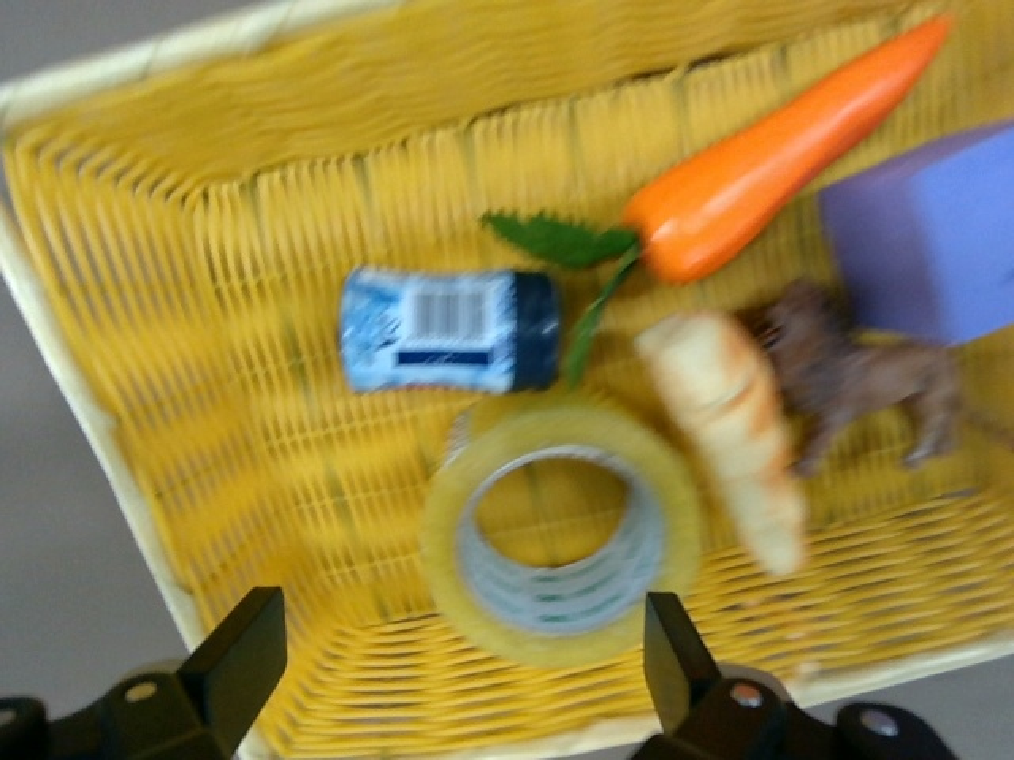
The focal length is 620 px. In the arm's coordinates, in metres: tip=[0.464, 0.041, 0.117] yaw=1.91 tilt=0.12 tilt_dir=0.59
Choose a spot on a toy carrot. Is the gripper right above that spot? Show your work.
Toy carrot: pixel (688, 222)
Going straight down, the gripper lands at: (474, 493)
Offset right in the picture ≈ 0.079 m
Offset up in the picture ≈ 0.100 m
Picture right, in the arm's axes = (cos(yaw), sin(yaw)) = (cos(1.91), sin(1.91)) = (-0.333, 0.943)
Picture up, in the arm's axes = (-sin(yaw), cos(yaw)) = (-0.943, -0.333)
Move = offset right * picture right + offset up * picture up = 0.079 * (-0.333, 0.943) + 0.100 * (-0.943, -0.333) = (-0.121, 0.041) m
Goal = tip + move = (0.464, 0.041) + (-0.121, 0.041) = (0.343, 0.082) m
Length of the move = sqrt((-0.121)^2 + 0.041^2) = 0.128 m
Lined up (within 0.02 m)? 0.128 >= 0.02, so no
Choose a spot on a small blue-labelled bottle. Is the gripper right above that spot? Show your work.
Small blue-labelled bottle: pixel (477, 331)
Going straight down, the gripper lands at: (474, 493)
Offset right in the picture ≈ 0.002 m
Offset up in the picture ≈ 0.064 m
Picture right, in the arm's axes = (cos(yaw), sin(yaw)) = (cos(1.91), sin(1.91)) = (-0.333, 0.943)
Picture up, in the arm's axes = (-sin(yaw), cos(yaw)) = (-0.943, -0.333)
Move = offset right * picture right + offset up * picture up = 0.002 * (-0.333, 0.943) + 0.064 * (-0.943, -0.333) = (-0.061, -0.019) m
Goal = tip + move = (0.464, 0.041) + (-0.061, -0.019) = (0.403, 0.022) m
Length of the move = sqrt((-0.061)^2 + (-0.019)^2) = 0.064 m
Lined up (within 0.02 m)? 0.064 >= 0.02, so no
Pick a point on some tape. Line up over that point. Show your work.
Tape: pixel (572, 613)
Going straight down, the gripper lands at: (474, 493)
Offset right in the picture ≈ 0.040 m
Offset up in the picture ≈ -0.061 m
Picture right, in the arm's axes = (cos(yaw), sin(yaw)) = (cos(1.91), sin(1.91)) = (-0.333, 0.943)
Picture up, in the arm's axes = (-sin(yaw), cos(yaw)) = (-0.943, -0.333)
Move = offset right * picture right + offset up * picture up = 0.040 * (-0.333, 0.943) + (-0.061) * (-0.943, -0.333) = (0.044, 0.058) m
Goal = tip + move = (0.464, 0.041) + (0.044, 0.058) = (0.508, 0.099) m
Length of the move = sqrt(0.044^2 + 0.058^2) = 0.073 m
Already lined up (within 0.02 m)? 0.073 >= 0.02, so no
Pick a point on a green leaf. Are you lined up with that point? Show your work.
Green leaf: pixel (564, 244)
Going straight down, the gripper lands at: (474, 493)
Offset right in the picture ≈ 0.037 m
Offset up in the picture ≈ 0.093 m
Picture right, in the arm's axes = (cos(yaw), sin(yaw)) = (cos(1.91), sin(1.91)) = (-0.333, 0.943)
Picture up, in the arm's axes = (-sin(yaw), cos(yaw)) = (-0.943, -0.333)
Move = offset right * picture right + offset up * picture up = 0.037 * (-0.333, 0.943) + 0.093 * (-0.943, -0.333) = (-0.100, 0.004) m
Goal = tip + move = (0.464, 0.041) + (-0.100, 0.004) = (0.364, 0.045) m
Length of the move = sqrt((-0.100)^2 + 0.004^2) = 0.100 m
Lined up (within 0.02 m)? 0.100 >= 0.02, so no
